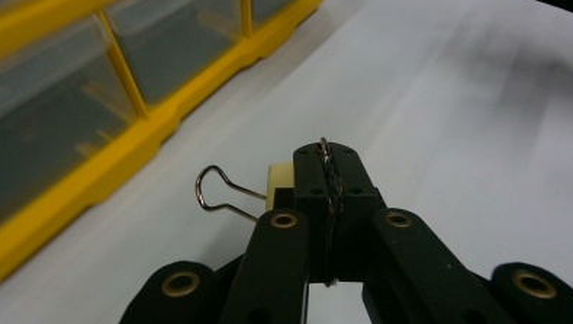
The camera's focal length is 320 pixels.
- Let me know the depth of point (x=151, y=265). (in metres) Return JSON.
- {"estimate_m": 0.193}
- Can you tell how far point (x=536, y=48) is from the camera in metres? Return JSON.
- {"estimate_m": 0.353}
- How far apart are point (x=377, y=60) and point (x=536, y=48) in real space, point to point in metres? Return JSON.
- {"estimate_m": 0.199}
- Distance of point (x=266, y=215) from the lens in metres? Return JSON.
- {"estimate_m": 0.075}
